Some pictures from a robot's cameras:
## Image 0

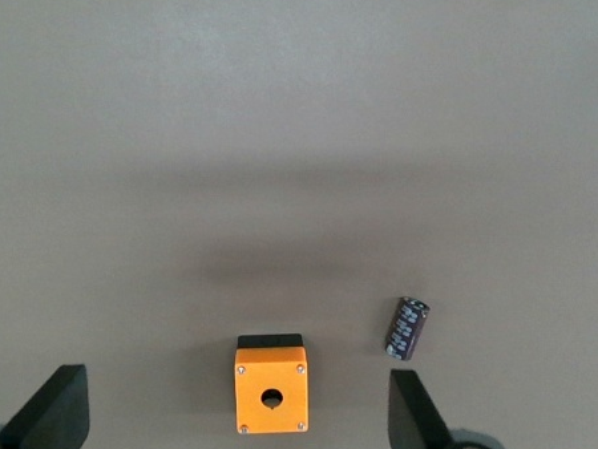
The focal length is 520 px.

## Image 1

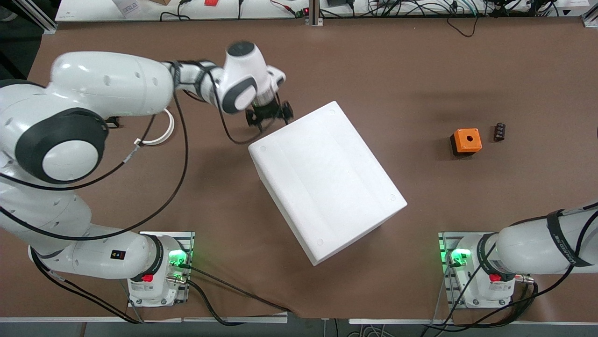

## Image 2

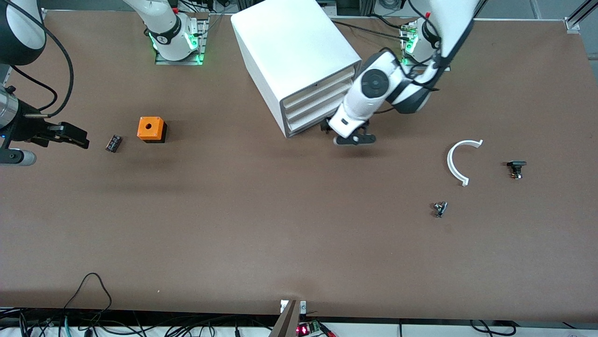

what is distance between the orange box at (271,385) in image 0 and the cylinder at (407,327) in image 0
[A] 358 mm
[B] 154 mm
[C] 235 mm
[B] 154 mm
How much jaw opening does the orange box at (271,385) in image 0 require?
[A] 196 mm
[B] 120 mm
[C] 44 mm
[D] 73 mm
[D] 73 mm
